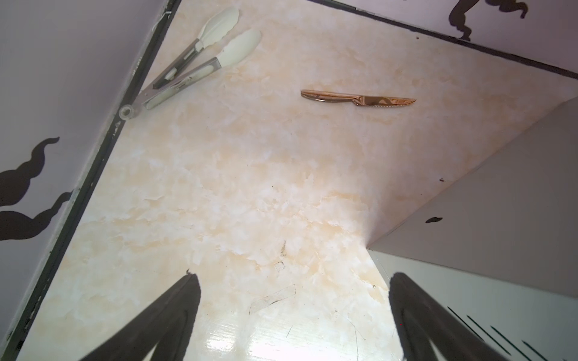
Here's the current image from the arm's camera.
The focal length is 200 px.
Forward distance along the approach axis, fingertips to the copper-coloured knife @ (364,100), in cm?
31.8 cm.
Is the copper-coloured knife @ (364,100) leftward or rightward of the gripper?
Right.
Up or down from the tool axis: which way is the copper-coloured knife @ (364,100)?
Up.
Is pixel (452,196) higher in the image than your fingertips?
Yes.
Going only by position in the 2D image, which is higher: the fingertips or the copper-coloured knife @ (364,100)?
The copper-coloured knife @ (364,100).
